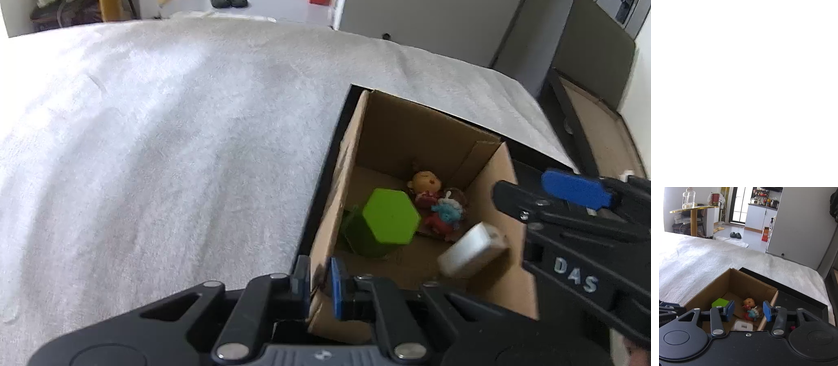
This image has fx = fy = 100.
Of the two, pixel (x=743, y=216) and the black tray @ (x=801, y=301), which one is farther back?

Pixel (x=743, y=216)

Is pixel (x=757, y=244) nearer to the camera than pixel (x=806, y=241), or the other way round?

Pixel (x=806, y=241)

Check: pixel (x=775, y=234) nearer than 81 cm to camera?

Nope

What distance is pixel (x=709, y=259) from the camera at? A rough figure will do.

48 cm

